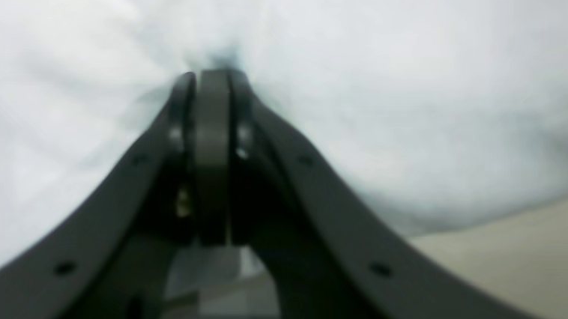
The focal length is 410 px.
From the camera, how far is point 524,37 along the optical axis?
0.12 meters

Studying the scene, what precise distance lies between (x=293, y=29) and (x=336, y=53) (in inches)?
0.57

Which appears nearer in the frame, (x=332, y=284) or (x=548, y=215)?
(x=332, y=284)

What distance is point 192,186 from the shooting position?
0.303 feet

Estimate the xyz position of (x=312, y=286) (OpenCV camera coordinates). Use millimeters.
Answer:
(4, 21, 72)

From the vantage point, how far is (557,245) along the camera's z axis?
0.14 meters

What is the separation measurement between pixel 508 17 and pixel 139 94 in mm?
112

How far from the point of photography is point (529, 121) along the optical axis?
126 millimetres

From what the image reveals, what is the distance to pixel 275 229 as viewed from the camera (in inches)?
3.32

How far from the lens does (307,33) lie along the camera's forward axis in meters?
0.12

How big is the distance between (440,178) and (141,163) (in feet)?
0.29

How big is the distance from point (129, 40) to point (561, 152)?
0.13 m

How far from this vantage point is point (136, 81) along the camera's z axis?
4.67 inches

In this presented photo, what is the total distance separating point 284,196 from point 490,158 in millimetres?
79

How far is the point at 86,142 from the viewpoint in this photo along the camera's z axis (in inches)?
4.66

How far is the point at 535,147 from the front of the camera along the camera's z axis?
0.13 metres

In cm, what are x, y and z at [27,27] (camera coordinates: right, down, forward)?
(-7.4, -3.8, 10.9)

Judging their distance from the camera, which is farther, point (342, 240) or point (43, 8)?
point (43, 8)

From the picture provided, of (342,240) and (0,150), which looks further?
(0,150)

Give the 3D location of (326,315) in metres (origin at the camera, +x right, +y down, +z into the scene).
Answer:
(0.006, 0.024, 0.068)
